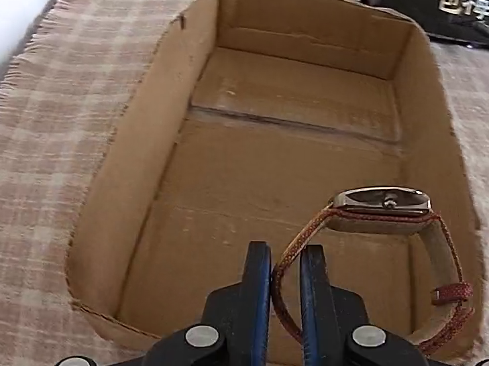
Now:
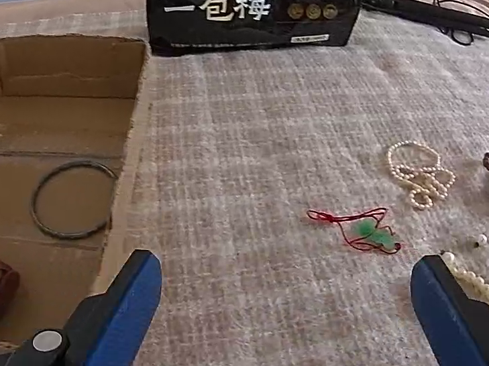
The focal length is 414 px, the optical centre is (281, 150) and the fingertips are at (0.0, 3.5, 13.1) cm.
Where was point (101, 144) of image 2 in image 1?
[362, 123]
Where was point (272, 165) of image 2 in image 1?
out of view
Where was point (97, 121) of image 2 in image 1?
[344, 95]
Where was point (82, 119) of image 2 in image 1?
[325, 90]
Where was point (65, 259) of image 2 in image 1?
[358, 252]
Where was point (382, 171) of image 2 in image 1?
out of view
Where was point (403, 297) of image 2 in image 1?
out of view
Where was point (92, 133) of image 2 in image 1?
[343, 107]
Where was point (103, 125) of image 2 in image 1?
[355, 101]
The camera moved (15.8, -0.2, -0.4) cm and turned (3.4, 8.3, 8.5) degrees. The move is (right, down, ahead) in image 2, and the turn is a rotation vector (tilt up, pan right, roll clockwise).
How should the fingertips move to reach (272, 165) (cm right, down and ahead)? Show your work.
Same point in image 1: out of view, so can't triangulate
Estimated depth ≈ 32.5 cm
Right of the camera = (x − centre x) × depth ÷ focal length = (272 − 281) × 32.5 ÷ 414 = -0.7 cm
Down from the camera = (y − centre y) × depth ÷ focal length = (165 − 150) × 32.5 ÷ 414 = 1.2 cm
From the fingertips = (right, down, depth) − fingertips = (-0.7, 1.2, 32.5) − (0.0, 3.5, 13.1) = (-0.7, -2.3, 19.4) cm
Would the fingertips close on that exact spot? no
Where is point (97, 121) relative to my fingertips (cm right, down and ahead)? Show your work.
Same point in image 1: (344, 95)
Lens distortion: too large to triangulate
Estimated depth ≈ 32.8 cm
Right of the camera ≈ -15.7 cm
Down from the camera ≈ -2.5 cm
From the fingertips = (right, down, depth) − fingertips = (-15.7, -2.5, 32.8) − (0.0, 3.5, 13.1) = (-15.7, -6.0, 19.7) cm
Would the fingertips close on that exact spot? no
